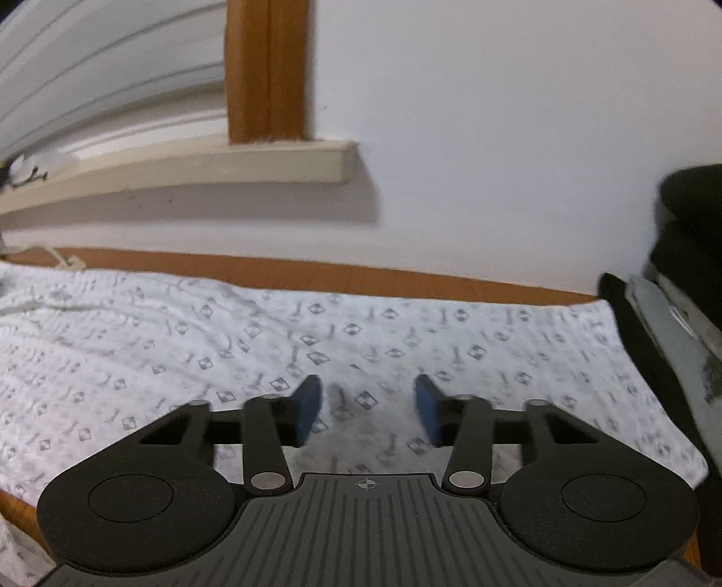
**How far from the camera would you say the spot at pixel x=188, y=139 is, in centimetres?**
I'd estimate 30.4 cm.

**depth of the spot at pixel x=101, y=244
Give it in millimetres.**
Around 325 mm.

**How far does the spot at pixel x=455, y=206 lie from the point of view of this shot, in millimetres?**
Around 259 mm.

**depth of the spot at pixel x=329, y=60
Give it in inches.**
8.1 in.

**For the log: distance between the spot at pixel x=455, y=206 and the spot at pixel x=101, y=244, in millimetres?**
It comes to 413 mm.

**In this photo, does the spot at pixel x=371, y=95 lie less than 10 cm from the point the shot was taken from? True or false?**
false

